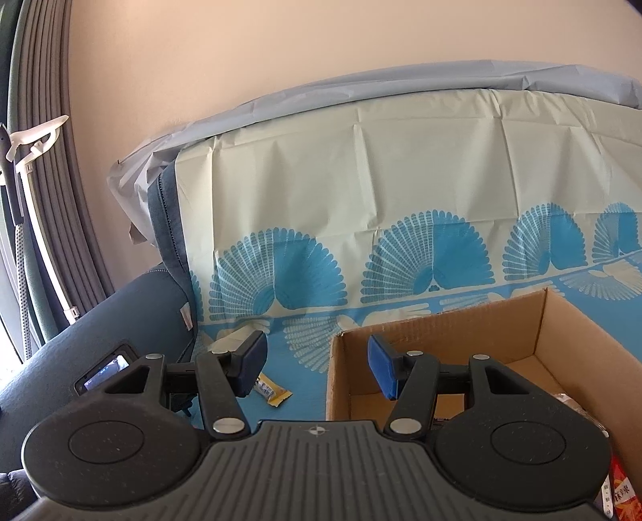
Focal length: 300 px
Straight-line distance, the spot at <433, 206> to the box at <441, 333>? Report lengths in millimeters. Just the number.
295
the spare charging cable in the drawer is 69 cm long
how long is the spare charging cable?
it's 69 cm long.
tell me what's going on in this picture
a black gripper is reaching over a sofa draped with a patterned cloth, with an open box in front of it and a curtain off to the left.
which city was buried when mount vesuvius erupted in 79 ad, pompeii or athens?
it was pompeii.
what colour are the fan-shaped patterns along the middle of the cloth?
they're blue.
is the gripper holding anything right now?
no, its fingers are open and there's nothing between them.
